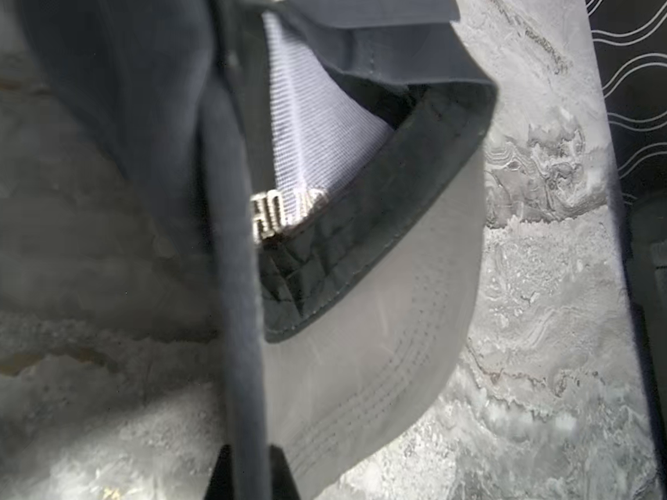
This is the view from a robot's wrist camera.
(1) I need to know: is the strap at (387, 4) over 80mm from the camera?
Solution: Yes
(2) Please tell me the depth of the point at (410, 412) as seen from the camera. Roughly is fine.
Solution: 196mm
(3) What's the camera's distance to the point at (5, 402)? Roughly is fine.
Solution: 87mm
